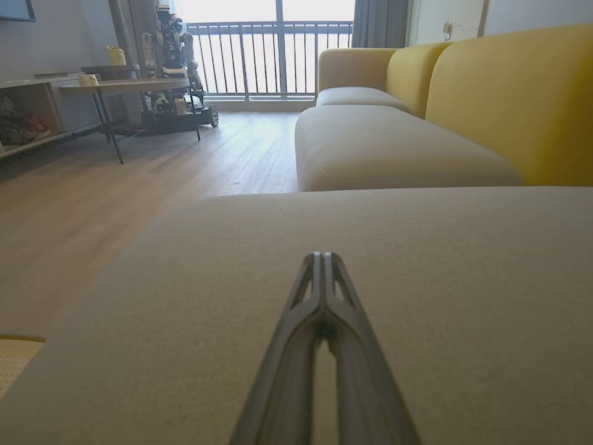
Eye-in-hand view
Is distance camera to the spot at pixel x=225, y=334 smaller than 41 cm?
Yep
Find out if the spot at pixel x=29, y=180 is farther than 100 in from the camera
Nope
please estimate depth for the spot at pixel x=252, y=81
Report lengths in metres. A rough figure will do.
4.00 m
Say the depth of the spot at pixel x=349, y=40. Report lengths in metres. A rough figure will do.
3.59 m
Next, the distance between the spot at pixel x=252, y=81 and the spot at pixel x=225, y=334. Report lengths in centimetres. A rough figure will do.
422 cm
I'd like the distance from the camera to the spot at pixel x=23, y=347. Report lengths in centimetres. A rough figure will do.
57 cm
